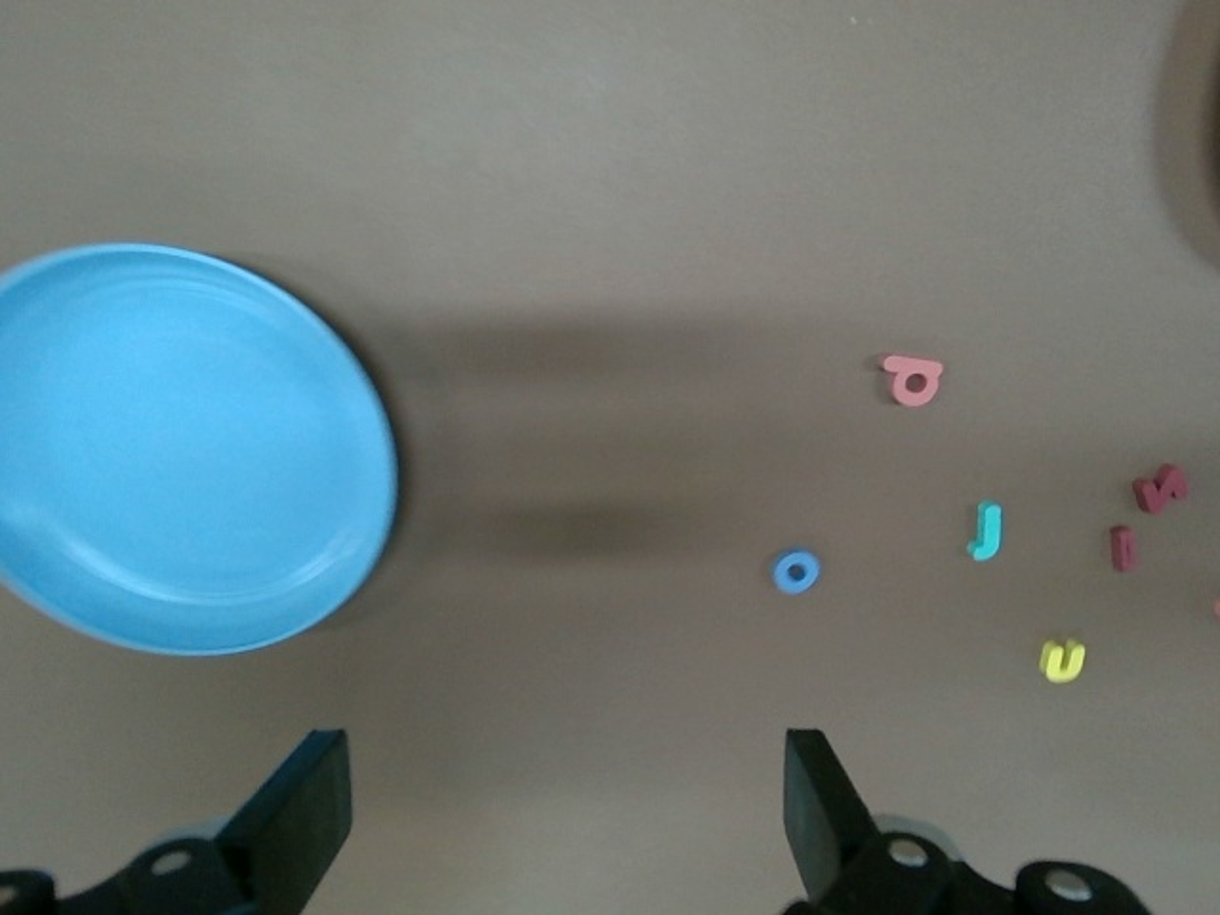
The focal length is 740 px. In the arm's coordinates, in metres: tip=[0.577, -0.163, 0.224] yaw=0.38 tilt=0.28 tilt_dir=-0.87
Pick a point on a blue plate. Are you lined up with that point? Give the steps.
Blue plate: pixel (201, 467)
Spot straight below the gripper: (552, 431)
Error right in the image ≈ -0.171 m
Error up in the image ≈ -0.006 m
Image right, in the arm's axes = (cos(yaw), sin(yaw)) = (cos(0.38), sin(0.38)) = (0.929, 0.371)
Image up, in the arm's axes = (-sin(yaw), cos(yaw)) = (-0.371, 0.929)
Move = error right × image right + error up × image up = -0.171 × (0.929, 0.371) + (-0.006) × (-0.371, 0.929) = (-0.157, -0.069) m
Goal = tip + move = (0.577, -0.163) + (-0.157, -0.069) = (0.420, -0.232) m
Length of the move = √((-0.157)² + (-0.069)²) = 0.171 m
Lined up (within 0.02 m)? 0.171 ≥ 0.02, so no
